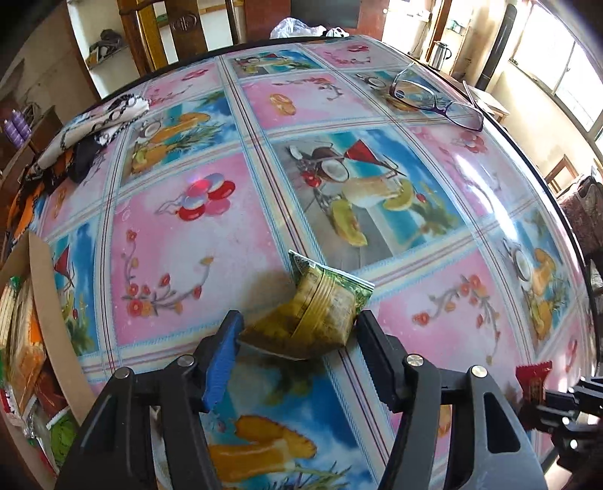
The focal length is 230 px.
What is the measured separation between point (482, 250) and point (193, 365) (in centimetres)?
20.6

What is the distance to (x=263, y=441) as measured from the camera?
0.315 feet

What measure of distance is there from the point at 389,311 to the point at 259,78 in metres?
0.31

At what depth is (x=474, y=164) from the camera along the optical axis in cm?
18.8

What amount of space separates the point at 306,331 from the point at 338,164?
0.13 meters

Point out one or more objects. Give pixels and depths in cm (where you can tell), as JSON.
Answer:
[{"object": "green-and-gold snack packet", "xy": [316, 311], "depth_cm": 10.1}, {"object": "cardboard box", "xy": [41, 294]}, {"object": "patterned tablecloth", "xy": [181, 233], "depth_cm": 14.4}]

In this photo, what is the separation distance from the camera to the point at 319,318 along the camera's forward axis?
0.329 ft

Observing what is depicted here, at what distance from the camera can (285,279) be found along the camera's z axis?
0.13m

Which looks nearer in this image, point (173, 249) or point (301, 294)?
point (301, 294)

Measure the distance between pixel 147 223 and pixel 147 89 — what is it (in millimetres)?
313

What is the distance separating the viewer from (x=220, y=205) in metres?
0.15

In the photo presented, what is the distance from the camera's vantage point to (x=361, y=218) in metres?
0.15

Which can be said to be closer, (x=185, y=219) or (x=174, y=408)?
(x=174, y=408)

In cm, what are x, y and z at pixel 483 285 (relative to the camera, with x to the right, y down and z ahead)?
(13.9, 2.4, 13.5)

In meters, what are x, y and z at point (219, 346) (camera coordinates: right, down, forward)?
(-0.032, 0.037, 0.084)

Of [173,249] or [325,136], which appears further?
[325,136]

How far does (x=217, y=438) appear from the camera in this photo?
0.310 ft

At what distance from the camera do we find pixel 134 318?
120mm
